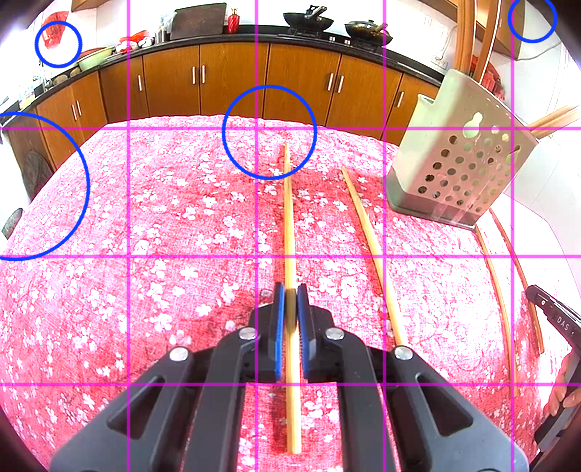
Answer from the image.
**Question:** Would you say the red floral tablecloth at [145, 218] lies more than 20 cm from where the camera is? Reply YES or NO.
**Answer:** NO

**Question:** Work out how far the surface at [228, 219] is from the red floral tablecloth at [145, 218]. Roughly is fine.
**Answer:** I'd say 7 cm.

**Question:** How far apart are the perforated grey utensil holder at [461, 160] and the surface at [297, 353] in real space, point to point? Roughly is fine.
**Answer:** It's about 19 cm.

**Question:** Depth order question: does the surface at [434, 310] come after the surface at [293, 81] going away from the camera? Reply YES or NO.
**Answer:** NO

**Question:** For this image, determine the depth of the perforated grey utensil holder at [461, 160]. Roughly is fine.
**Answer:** About 14 cm from the camera.

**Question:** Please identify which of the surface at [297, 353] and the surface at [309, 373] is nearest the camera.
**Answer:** The surface at [309, 373] is closer.

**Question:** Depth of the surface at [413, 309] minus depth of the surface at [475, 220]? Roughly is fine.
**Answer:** -6 cm.

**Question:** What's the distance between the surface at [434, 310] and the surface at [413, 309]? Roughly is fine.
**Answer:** Just about 2 cm.

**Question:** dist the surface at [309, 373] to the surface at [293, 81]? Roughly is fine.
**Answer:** 129 cm or so.

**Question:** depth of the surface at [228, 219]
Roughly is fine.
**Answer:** Depth: 16 cm.

